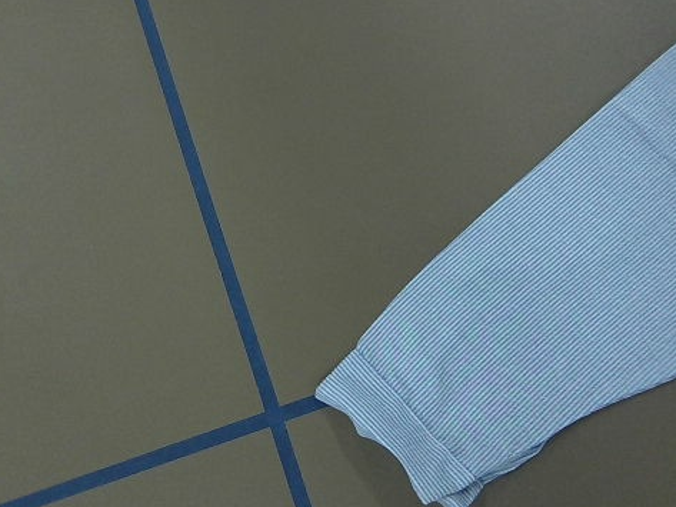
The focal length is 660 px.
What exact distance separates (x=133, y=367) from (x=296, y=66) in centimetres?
24.1

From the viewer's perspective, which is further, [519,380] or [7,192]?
[7,192]

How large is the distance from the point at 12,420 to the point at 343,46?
34.8 centimetres

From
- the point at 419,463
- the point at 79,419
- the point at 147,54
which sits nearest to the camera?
the point at 419,463

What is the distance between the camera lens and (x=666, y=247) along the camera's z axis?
0.442 meters

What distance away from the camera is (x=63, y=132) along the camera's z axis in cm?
47.6

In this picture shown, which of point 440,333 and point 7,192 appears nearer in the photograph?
point 440,333

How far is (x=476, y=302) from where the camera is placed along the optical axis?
0.443 metres

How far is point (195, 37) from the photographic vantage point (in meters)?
0.482

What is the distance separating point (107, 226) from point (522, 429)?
0.309m

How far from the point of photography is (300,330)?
0.446m

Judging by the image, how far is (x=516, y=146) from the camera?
0.458m

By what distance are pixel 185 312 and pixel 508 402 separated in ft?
0.720

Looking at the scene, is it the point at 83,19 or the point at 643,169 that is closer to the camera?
the point at 643,169

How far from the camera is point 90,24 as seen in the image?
0.488 m

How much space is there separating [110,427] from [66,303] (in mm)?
91

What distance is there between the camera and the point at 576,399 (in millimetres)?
430

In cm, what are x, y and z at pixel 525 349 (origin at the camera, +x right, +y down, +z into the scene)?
(12.0, 6.1, 43.7)

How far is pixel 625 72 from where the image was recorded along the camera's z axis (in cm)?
46.2

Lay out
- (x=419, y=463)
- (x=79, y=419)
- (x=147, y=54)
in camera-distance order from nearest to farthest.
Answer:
(x=419, y=463) → (x=79, y=419) → (x=147, y=54)

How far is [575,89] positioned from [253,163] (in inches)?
8.98

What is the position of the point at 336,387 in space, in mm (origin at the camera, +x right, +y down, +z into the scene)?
(-1, 87, 434)

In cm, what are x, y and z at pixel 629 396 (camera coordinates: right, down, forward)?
(18.2, 8.9, 42.9)
